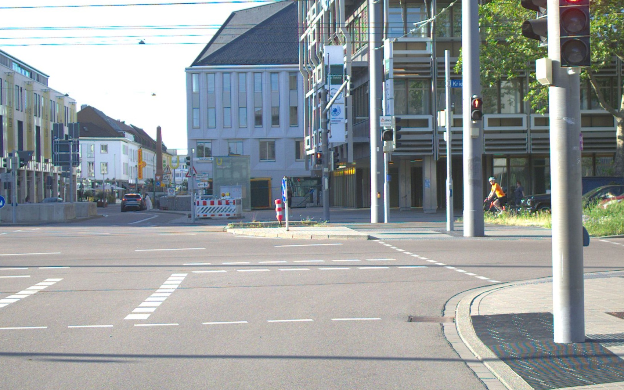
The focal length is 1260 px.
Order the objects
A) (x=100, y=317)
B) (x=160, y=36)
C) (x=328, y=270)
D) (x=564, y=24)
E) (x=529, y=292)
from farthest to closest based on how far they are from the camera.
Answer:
(x=564, y=24) → (x=160, y=36) → (x=328, y=270) → (x=529, y=292) → (x=100, y=317)

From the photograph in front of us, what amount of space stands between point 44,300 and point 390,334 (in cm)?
556

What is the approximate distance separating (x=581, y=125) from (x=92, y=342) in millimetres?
57199

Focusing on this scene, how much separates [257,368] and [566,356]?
2690 mm

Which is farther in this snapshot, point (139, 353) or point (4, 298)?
point (4, 298)

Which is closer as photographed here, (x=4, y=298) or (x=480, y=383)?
(x=480, y=383)

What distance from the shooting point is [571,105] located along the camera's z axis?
223 ft

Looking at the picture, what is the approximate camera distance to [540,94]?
66333 millimetres

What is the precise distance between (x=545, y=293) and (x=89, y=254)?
11.4 m

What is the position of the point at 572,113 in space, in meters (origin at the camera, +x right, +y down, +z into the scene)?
(13.72, -4.26, 66.36)

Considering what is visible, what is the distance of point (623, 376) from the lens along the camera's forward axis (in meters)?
9.38

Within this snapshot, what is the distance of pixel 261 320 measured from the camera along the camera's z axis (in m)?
13.5

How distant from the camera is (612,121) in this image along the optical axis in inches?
2662

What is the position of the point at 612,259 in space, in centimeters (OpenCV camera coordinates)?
(559, 119, 2338)

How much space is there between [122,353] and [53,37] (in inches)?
1058

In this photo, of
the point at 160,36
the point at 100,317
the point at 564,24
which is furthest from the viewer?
the point at 564,24

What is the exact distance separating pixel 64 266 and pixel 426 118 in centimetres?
4621

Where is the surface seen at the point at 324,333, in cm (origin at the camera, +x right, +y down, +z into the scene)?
(12, 137, 1256)

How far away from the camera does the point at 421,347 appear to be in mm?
11549

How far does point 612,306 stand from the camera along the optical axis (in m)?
14.5

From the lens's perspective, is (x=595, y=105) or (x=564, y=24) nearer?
(x=564, y=24)

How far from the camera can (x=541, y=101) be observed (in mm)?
66249

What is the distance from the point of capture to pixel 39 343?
1159cm
